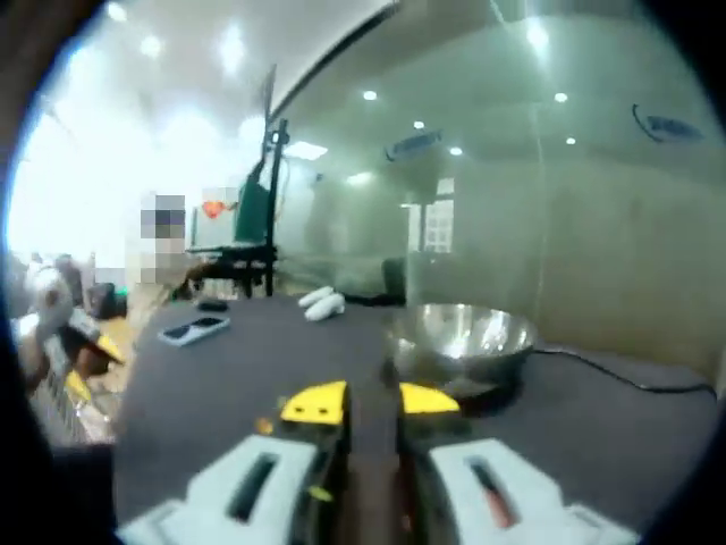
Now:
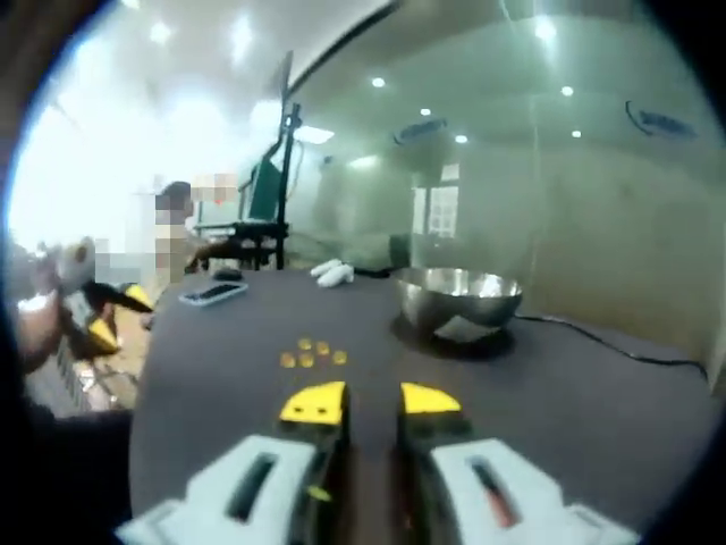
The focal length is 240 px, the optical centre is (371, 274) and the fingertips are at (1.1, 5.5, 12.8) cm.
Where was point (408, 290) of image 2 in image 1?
[400, 344]
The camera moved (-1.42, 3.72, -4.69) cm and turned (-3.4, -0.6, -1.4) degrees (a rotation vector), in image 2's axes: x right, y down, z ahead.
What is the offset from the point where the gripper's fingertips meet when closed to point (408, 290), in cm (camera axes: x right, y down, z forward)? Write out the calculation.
Match in image 1: (400, 344)
Lens distortion: small
Without the rotation = (400, 344) rotated by (3.4, 0.6, 1.4) degrees = (401, 330)
Shift in y = 330 - 290 = 40 px
Pixels from centre = 330 - 274 = 56 px
Depth = (focal length · move down - pixels from centre · move ahead) / shift = (240 · 3.72 - 56 · (-4.69)) / 40 = (892.8 - (-262.64)) / 40 = 1155.44 / 40 = 28.9 cm
Right of the camera = (x - centre x) · depth / focal length = (408 - 371) · 28.9 / 240 = 4.5 cm
Down from the camera = (y - centre y) · depth / focal length = (290 - 274) · 28.9 / 240 = 1.9 cm
From the fingertips = (right, down, depth) - fingertips = (4.5, 1.9, 28.9) - (1.1, 5.5, 12.8) = (3.4, -3.6, 16.1) cm
Between the fingers? no
